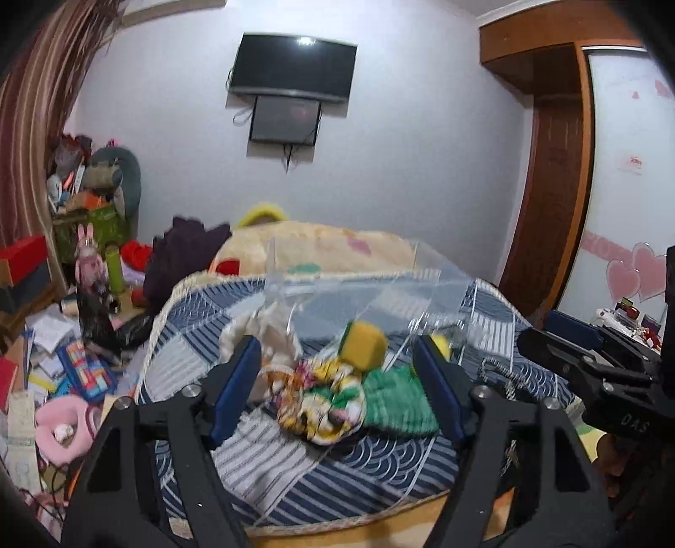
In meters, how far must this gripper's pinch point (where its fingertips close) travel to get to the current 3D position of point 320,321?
0.16

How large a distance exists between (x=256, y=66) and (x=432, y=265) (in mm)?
1550

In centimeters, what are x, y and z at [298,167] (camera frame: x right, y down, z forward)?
(-24.3, -65.8, 151.4)

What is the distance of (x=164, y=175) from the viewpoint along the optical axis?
1.30 meters

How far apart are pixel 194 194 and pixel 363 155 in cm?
112.0

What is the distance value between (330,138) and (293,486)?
167.3cm

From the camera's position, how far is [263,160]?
4.740ft

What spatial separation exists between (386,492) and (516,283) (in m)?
2.46

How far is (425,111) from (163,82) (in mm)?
1815

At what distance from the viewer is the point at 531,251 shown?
182.2 centimetres

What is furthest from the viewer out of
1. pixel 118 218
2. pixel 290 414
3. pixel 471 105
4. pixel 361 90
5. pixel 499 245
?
pixel 499 245

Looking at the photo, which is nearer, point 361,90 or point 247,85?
point 247,85

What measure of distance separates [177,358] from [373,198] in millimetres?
1639

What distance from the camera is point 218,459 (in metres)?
0.15

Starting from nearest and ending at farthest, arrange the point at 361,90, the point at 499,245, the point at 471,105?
the point at 361,90, the point at 471,105, the point at 499,245

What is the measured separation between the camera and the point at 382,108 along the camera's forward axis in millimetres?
1455

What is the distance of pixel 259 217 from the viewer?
1559mm

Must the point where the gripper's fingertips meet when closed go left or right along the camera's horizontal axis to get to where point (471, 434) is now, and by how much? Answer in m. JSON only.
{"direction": "right", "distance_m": 0.038}

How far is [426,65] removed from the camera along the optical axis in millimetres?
1356

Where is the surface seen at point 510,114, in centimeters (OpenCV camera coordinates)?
(156.2, -143.2, 162.8)

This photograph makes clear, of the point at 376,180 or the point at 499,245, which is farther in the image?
the point at 499,245

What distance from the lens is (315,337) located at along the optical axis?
0.974ft

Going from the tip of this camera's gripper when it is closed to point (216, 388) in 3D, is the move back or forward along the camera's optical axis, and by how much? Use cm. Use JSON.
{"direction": "back", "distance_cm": 5.7}

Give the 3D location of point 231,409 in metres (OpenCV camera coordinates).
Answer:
(-0.036, 0.046, 0.074)

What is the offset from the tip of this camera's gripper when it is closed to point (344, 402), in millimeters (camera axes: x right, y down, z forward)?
(6, 64, 50)

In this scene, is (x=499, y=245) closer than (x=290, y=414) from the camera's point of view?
No

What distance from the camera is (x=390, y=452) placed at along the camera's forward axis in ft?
0.57
